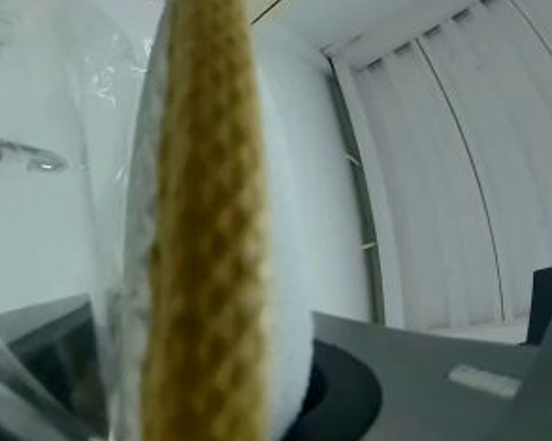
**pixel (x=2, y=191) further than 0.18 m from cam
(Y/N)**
Y

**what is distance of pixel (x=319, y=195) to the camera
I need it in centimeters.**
144.6

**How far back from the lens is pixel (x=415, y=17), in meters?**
1.682

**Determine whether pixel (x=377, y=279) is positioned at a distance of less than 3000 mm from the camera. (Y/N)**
Y

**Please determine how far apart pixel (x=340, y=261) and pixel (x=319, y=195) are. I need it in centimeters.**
33.9

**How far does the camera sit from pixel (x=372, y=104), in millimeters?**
1950

